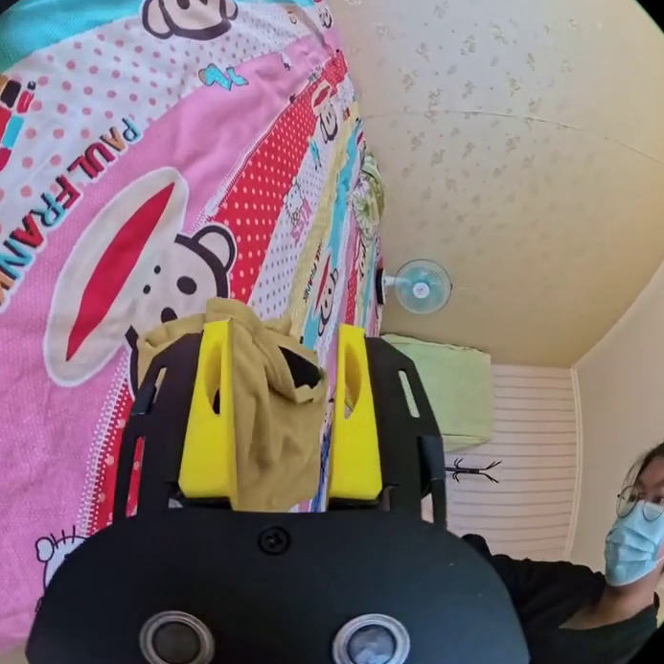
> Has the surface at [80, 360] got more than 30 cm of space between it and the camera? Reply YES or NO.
NO.
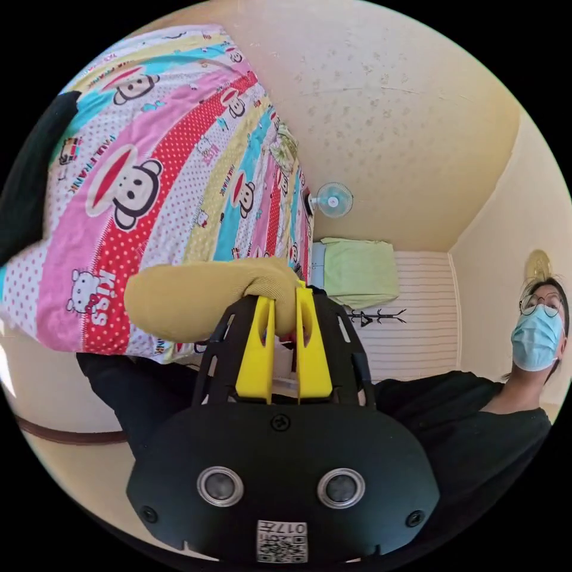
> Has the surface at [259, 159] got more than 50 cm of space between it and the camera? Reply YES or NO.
YES.
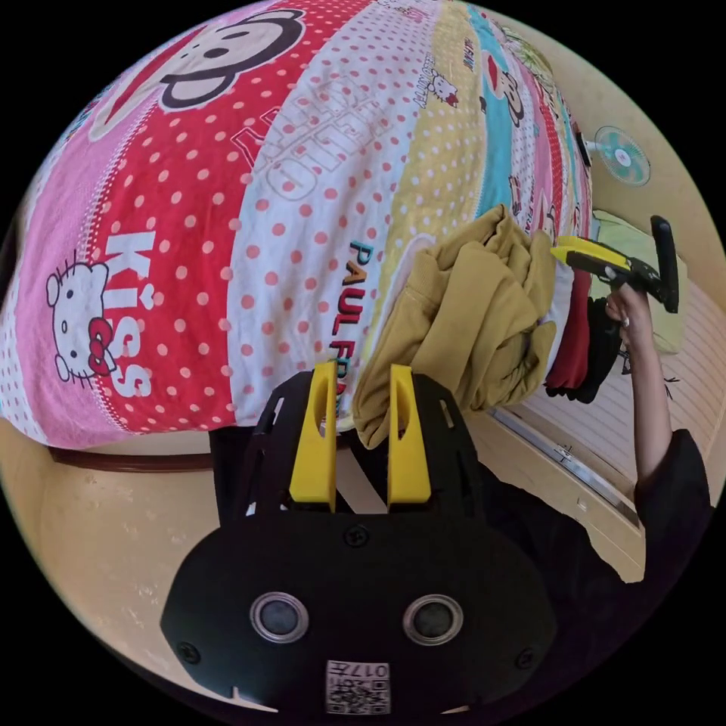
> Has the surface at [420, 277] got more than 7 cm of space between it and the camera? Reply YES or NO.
YES.
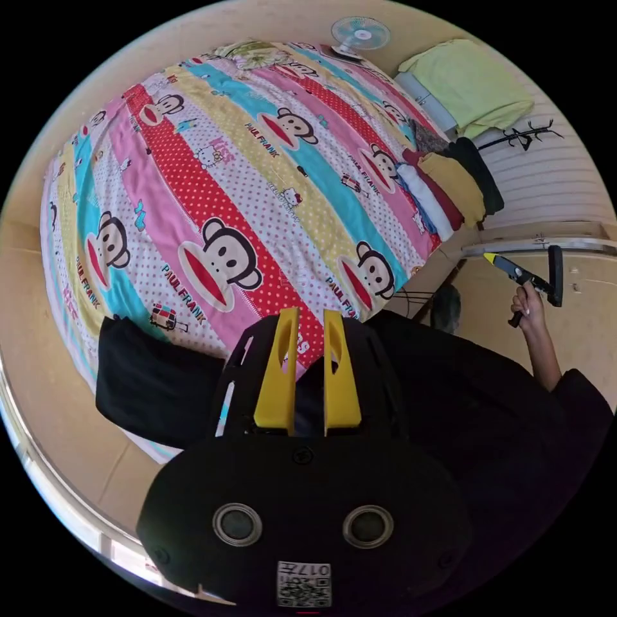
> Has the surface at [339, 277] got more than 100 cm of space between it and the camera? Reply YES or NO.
NO.
